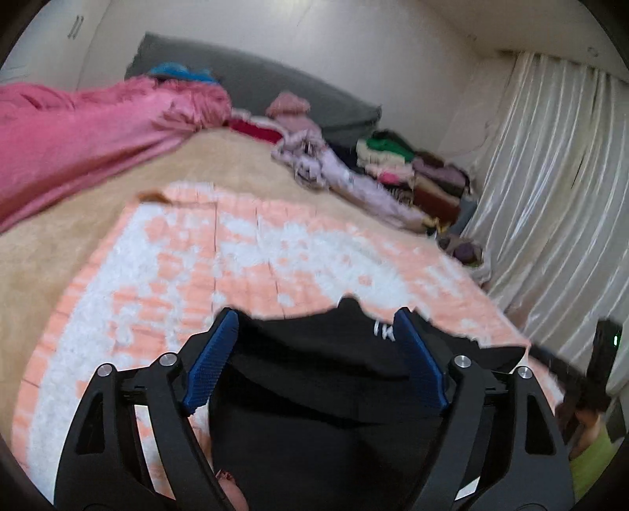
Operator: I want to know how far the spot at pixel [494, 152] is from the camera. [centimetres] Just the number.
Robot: 155.1
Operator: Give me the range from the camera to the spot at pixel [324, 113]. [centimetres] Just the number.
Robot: 172.5
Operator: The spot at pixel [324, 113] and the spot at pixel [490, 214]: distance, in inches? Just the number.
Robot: 62.9
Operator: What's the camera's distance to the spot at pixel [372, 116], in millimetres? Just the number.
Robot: 1855
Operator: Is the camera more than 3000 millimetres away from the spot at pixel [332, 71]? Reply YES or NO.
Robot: NO
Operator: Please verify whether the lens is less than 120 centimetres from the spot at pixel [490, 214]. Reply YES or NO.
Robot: NO
